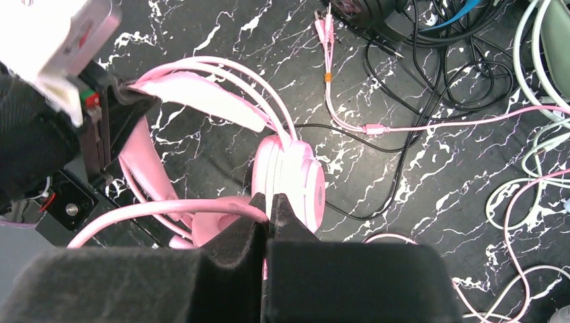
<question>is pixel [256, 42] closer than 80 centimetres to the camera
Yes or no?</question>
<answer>Yes.</answer>
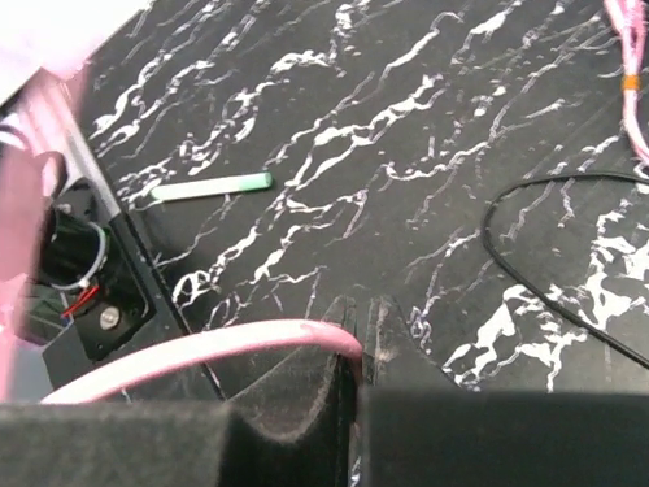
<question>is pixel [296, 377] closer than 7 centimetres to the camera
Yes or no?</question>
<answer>No.</answer>
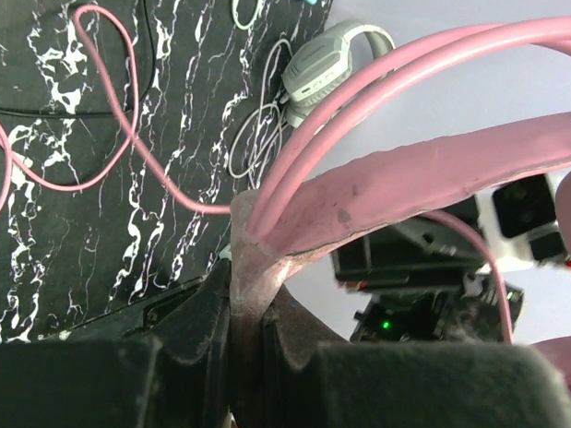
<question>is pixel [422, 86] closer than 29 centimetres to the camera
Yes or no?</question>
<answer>No.</answer>
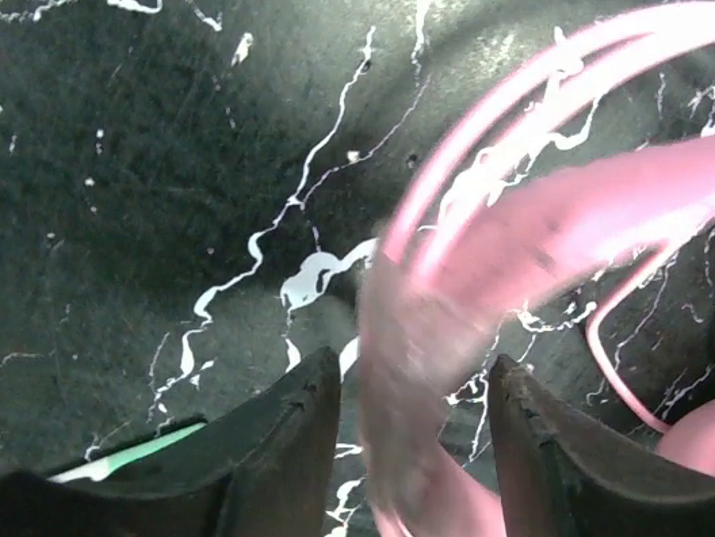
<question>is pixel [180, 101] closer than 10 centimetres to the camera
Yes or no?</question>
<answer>No.</answer>
